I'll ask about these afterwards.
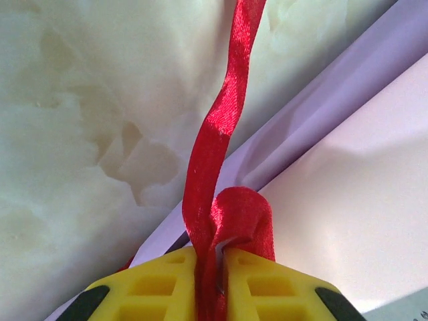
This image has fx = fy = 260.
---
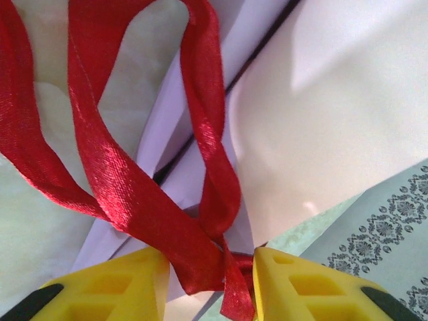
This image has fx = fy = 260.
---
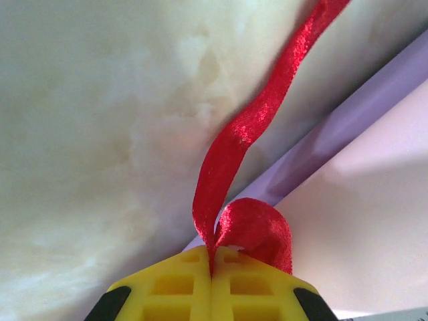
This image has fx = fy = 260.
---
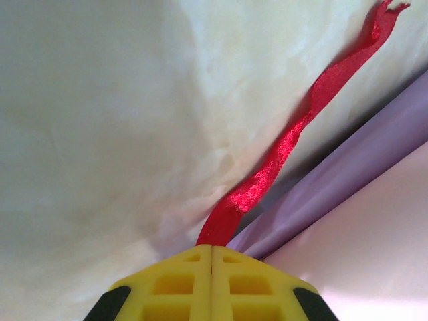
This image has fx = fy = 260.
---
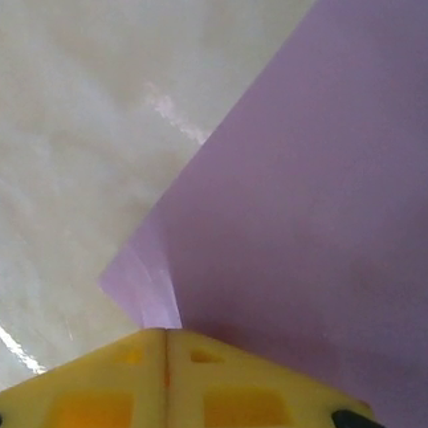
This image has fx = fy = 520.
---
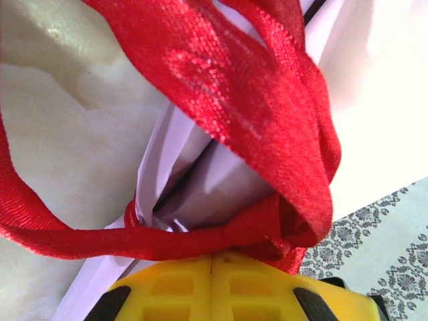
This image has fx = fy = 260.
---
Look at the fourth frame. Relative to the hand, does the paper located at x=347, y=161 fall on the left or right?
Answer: Right.
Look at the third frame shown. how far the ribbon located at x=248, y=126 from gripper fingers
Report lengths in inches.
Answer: 2.0 in.
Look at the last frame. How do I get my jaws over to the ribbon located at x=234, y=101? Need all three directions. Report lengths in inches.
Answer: Right by 0.2 in / up by 2.3 in / back by 0.5 in.
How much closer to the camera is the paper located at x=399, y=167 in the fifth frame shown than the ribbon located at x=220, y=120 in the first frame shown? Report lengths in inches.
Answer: 0.8 in.
